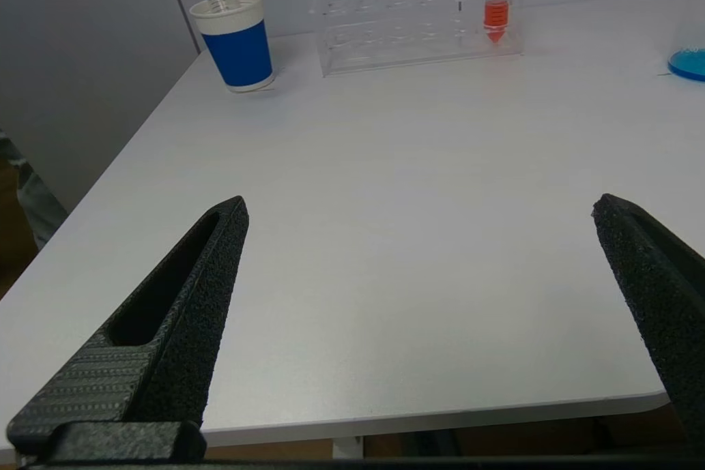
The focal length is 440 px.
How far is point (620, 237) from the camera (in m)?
0.11
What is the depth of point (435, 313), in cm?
25.4
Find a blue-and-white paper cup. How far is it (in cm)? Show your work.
Position in the image: (232, 27)
Edges: (226, 10), (244, 91)
Apparent span = √((244 − 226)² + (91 − 10)²) = 83 px
Physical span ≈ 8.9 cm
Depth = focal length × physical span / apparent span = 440 × 8.9 / 83 = 47.2 cm
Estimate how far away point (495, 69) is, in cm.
49.1
